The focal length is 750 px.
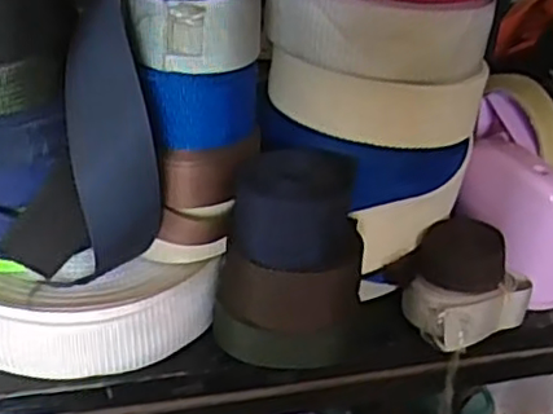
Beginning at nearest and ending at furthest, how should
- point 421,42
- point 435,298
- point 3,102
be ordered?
1. point 3,102
2. point 421,42
3. point 435,298

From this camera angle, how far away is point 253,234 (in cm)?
37.5

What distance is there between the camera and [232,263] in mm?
395

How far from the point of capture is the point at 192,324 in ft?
1.356

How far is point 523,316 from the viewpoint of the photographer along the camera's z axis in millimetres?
458

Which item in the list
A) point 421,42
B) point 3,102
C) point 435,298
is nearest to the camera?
point 3,102

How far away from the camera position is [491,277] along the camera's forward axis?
1.470 ft

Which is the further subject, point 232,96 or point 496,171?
point 496,171

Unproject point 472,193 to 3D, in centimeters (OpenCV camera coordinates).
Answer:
(12.4, -0.9, 47.3)

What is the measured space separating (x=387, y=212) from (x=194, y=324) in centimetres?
12.9

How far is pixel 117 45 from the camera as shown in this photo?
33.7 centimetres

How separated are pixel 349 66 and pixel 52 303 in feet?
0.640

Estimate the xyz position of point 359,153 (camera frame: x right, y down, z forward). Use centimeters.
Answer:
(4.7, -3.0, 42.4)

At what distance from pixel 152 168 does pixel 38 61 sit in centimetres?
7.1

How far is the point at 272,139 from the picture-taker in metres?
0.430

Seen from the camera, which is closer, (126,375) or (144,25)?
(144,25)

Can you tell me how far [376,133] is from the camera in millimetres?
423

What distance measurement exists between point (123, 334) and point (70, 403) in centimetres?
4.6

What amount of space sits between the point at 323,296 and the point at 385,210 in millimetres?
74

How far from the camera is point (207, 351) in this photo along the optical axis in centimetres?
41.5

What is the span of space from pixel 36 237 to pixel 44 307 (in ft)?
0.132

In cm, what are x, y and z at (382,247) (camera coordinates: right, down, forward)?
(6.3, 2.4, 44.4)

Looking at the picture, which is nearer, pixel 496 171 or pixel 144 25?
pixel 144 25
